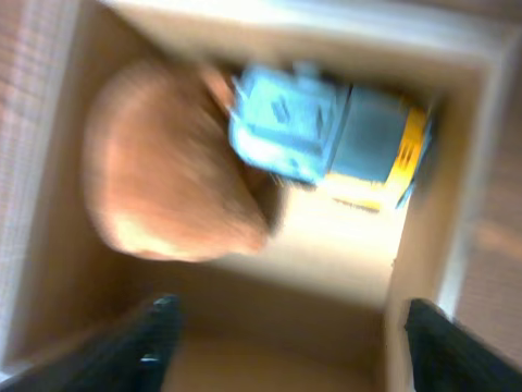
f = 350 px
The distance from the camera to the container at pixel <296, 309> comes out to 241mm.
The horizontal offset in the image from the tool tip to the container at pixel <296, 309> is 4mm to the right.
